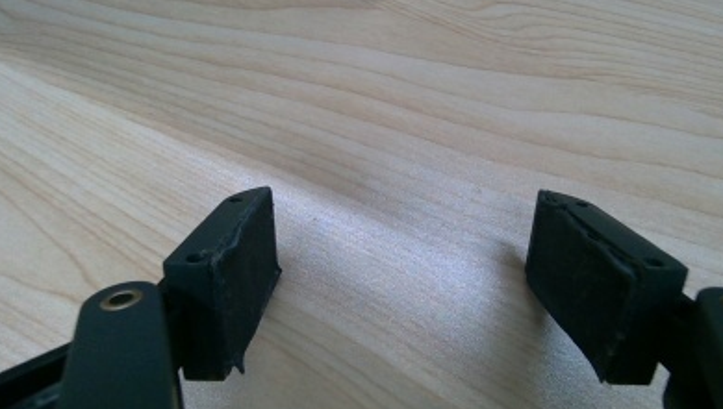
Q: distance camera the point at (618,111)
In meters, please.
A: Approximately 0.130 m
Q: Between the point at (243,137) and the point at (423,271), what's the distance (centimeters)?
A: Approximately 6.9 cm
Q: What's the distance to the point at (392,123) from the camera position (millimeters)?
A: Approximately 129 mm
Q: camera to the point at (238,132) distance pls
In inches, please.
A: Approximately 5.0 in
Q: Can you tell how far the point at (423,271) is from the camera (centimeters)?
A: Approximately 10.5 cm
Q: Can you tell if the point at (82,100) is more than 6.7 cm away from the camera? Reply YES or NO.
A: YES
